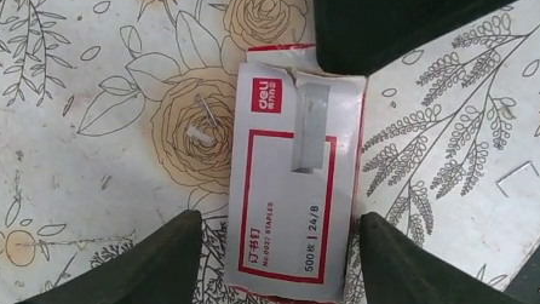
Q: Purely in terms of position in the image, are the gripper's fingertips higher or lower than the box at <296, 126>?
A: Lower
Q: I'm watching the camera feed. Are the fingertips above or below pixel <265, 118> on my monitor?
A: Below
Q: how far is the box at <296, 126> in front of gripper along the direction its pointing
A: 1.1 centimetres
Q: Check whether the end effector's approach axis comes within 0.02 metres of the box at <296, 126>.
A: Nope
